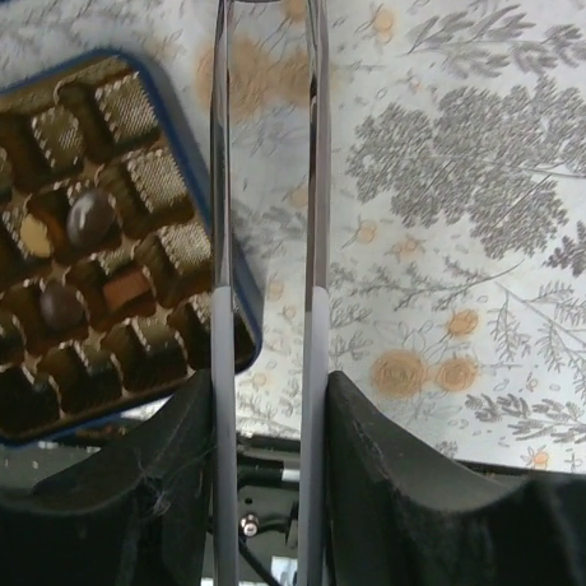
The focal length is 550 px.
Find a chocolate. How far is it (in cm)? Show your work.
Pixel: (89, 222)
Endpoints: (70, 209), (109, 229)
Size in the image = √((109 − 70)² + (229 − 209)²) = 44 px
Physical size ≈ 2.4 cm
Distance from the camera = focal length × physical size ÷ size in the image = 550 × 2.4 ÷ 44 = 30.0 cm
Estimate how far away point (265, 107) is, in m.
0.32
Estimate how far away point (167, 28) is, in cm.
30.1
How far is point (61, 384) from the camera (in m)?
0.35
